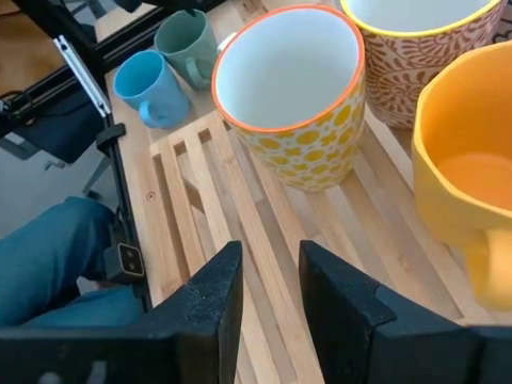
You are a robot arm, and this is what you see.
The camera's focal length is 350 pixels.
Is the orange mug at 500,160 positioned less than 40 cm from the arm's fingertips? yes
How far ahead of the fingertips, in the direction they point, is the orange-patterned white mug at 415,43? I'd say 8.9 cm.
How much lateral travel brings the tool tip in line with the orange-patterned white mug at 415,43? It comes to 7.5 cm right.
